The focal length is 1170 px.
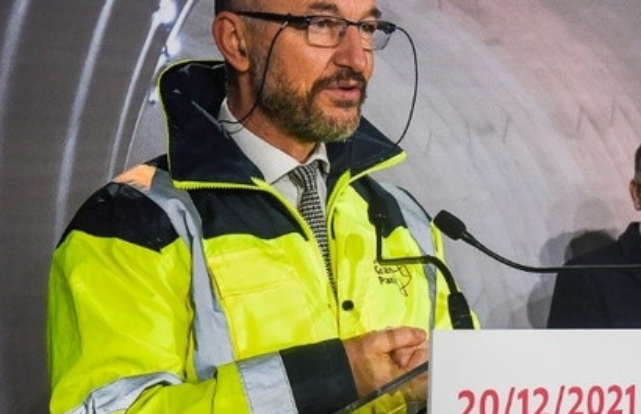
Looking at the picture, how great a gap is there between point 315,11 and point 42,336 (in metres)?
0.99

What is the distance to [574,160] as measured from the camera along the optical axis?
289 cm

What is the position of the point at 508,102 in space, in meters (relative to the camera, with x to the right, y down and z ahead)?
(0.46, -0.26, 2.83)

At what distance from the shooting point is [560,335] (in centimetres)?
118

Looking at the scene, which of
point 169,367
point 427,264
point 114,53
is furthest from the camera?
point 114,53

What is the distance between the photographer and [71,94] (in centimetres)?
248

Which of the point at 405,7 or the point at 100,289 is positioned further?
the point at 405,7

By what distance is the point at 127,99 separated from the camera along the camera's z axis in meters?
2.52

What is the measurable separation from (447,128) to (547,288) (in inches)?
18.2

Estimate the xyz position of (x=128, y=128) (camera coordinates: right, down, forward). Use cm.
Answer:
(-41, -17, 252)

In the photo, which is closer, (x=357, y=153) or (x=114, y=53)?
(x=357, y=153)

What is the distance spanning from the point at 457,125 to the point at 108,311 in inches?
55.4

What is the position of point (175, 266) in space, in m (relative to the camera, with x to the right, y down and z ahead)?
(-0.20, 0.08, 1.66)

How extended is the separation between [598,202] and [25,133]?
1.38 metres

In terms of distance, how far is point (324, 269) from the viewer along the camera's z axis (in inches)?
68.5

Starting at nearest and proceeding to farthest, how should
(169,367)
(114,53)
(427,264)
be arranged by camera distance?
1. (169,367)
2. (427,264)
3. (114,53)

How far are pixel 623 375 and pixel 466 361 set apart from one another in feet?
0.73

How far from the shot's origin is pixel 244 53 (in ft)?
6.24

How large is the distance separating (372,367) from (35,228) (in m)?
1.30

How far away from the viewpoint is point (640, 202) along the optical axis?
291 centimetres

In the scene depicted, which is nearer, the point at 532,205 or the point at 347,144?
the point at 347,144

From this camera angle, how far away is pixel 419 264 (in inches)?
72.0

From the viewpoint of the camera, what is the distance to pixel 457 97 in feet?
9.10
